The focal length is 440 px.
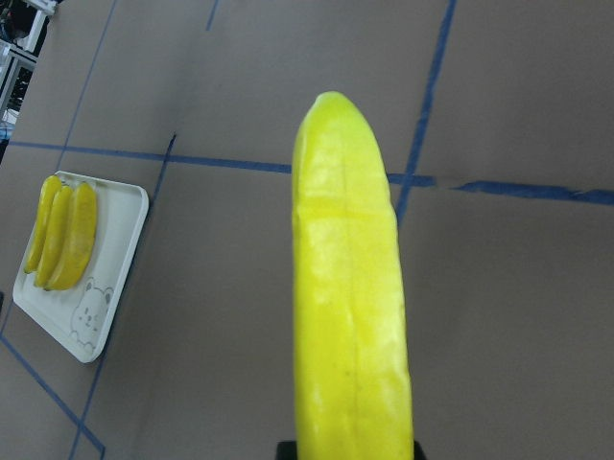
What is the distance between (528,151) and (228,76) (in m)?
0.415

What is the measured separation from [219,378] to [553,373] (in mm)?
322

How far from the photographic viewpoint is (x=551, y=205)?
31.4cm

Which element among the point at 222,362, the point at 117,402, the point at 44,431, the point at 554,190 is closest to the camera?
the point at 554,190

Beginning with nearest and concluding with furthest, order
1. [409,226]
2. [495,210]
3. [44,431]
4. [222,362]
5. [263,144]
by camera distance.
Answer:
[495,210]
[409,226]
[222,362]
[263,144]
[44,431]

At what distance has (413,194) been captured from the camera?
15.11 inches

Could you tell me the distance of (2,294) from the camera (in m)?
0.930

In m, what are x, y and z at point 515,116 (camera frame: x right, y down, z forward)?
(0.161, -0.087, 0.345)

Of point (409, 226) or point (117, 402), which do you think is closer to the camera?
point (409, 226)

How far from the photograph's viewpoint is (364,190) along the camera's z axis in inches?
5.37

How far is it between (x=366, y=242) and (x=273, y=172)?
382 millimetres

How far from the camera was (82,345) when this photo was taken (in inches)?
26.39

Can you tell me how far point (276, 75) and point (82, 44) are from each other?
70.8 centimetres

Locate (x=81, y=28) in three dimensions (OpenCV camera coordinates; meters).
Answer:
(-0.536, -0.473, 1.043)

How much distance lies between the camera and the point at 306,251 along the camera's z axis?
13.0 centimetres

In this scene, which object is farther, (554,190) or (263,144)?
(263,144)

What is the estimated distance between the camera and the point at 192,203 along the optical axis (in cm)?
58.5

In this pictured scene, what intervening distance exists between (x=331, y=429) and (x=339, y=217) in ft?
0.193

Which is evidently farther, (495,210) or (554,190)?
(495,210)

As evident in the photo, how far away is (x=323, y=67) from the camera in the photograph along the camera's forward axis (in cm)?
49.3

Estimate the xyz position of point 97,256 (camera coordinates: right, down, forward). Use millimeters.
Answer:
(-339, 45, 714)

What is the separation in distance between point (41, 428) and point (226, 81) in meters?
0.601

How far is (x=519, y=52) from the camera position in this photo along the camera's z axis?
1.169ft
